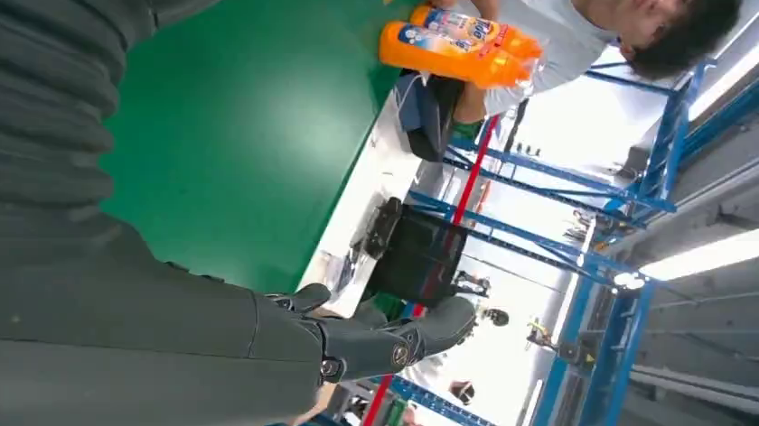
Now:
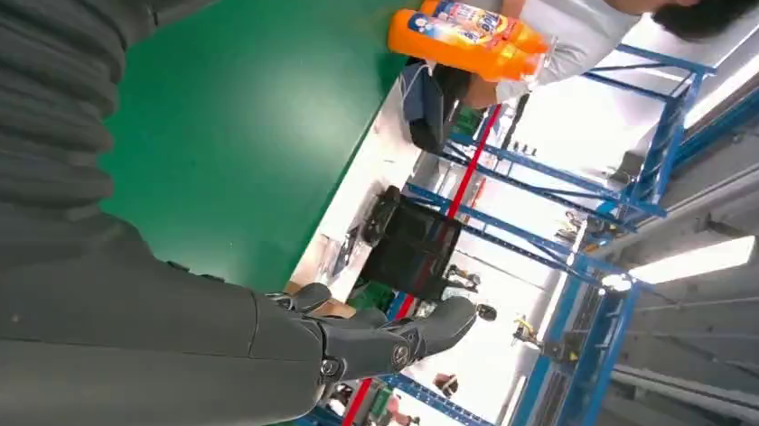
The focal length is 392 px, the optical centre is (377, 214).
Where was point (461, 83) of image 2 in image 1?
[455, 92]
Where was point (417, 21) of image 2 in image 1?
[407, 32]
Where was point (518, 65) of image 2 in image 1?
[512, 71]
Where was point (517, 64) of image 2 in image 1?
[511, 70]
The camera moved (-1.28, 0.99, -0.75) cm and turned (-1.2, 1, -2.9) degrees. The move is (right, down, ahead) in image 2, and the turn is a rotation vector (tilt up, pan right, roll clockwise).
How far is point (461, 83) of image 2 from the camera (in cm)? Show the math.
Match in image 1: (455, 92)
Lens distortion: small
Without the rotation = (455, 92) rotated by (1.2, -1, 2.9) degrees = (455, 87)
Shift in x = 455 - 461 = -6 px, too small to triangulate
Estimated depth ~ 114.5 cm
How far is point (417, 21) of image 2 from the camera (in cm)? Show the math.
Match in image 1: (407, 32)
Lens distortion: small
Without the rotation = (407, 32) rotated by (1.2, -1, 2.9) degrees = (410, 24)
Shift in x = 410 - 417 = -7 px, too small to triangulate
Estimated depth ~ 71.6 cm
